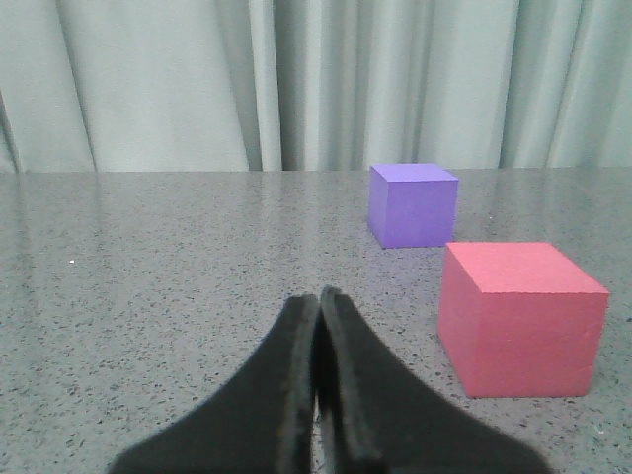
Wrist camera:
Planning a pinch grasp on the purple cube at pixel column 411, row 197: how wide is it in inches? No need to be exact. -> 3 in.
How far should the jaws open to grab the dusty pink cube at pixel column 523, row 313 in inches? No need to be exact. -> 3 in.
